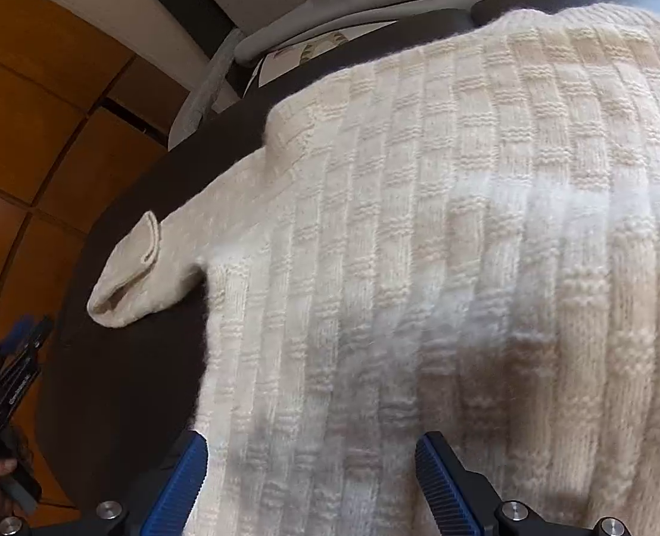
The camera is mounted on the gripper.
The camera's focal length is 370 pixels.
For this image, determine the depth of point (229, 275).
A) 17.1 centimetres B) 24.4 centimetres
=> B
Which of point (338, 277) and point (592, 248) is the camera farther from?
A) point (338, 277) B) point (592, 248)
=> A
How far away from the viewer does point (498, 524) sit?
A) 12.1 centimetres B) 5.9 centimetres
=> B
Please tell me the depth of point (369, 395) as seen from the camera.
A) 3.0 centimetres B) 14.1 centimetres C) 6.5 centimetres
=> B
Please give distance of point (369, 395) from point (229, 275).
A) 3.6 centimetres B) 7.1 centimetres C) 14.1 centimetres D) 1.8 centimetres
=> C
